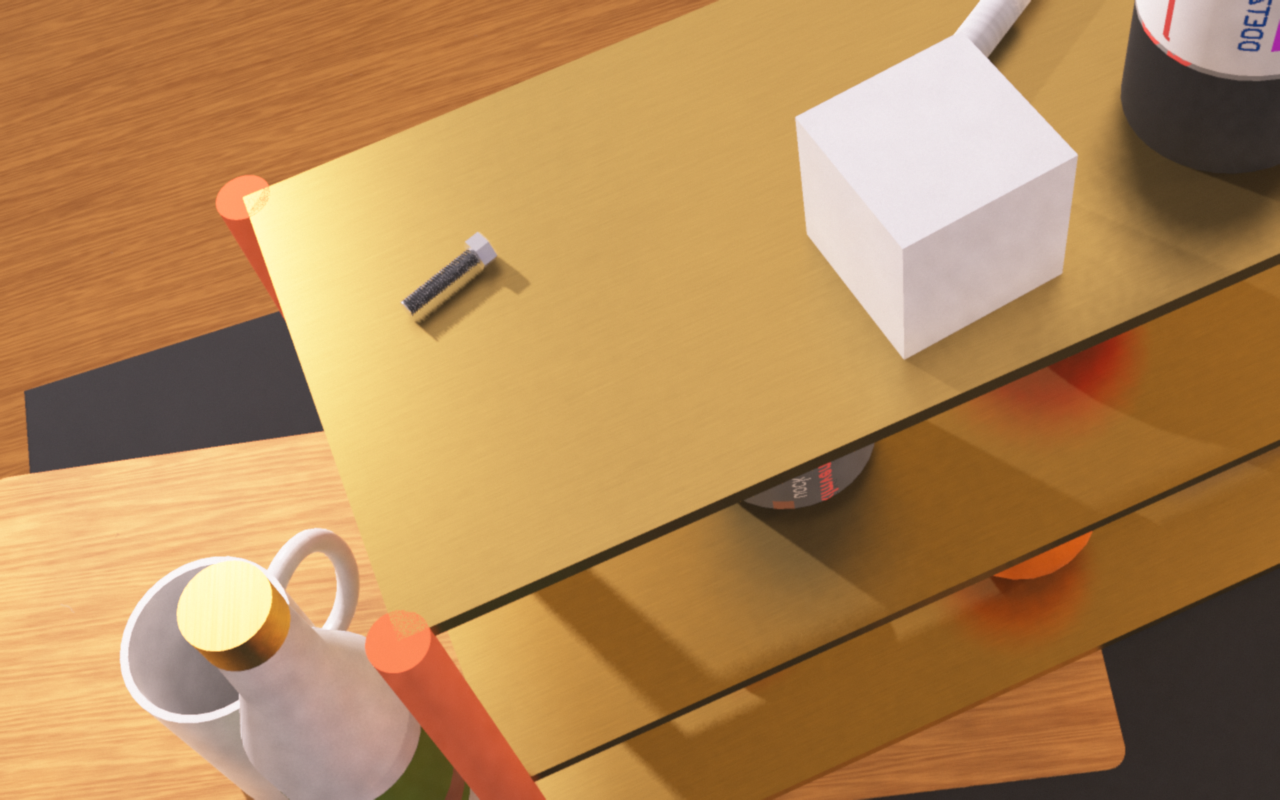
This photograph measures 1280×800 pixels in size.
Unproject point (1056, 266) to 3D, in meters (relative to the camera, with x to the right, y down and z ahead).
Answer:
(0.118, -0.038, 0.450)

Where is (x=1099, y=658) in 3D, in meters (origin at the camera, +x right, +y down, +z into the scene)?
(0.195, 0.110, 0.672)

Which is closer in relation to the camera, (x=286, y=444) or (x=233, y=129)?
(x=286, y=444)

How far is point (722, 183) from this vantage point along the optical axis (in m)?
0.49

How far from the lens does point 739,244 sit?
478mm

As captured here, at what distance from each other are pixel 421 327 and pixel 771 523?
16.2cm

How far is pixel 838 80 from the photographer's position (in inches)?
19.87

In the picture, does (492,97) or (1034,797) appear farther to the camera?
(1034,797)

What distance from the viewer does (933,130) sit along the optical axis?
421 millimetres

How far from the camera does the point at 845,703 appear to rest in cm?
67.2

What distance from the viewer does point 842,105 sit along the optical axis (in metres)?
0.43

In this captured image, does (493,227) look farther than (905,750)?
No

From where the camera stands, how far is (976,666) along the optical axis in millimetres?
672

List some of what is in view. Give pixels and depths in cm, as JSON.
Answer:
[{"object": "block", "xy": [935, 192], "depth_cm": 41.1}]

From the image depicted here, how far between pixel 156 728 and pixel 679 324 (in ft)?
1.26

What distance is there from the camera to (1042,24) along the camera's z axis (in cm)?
50.4

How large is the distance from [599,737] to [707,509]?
0.14m

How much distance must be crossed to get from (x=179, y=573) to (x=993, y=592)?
1.120ft
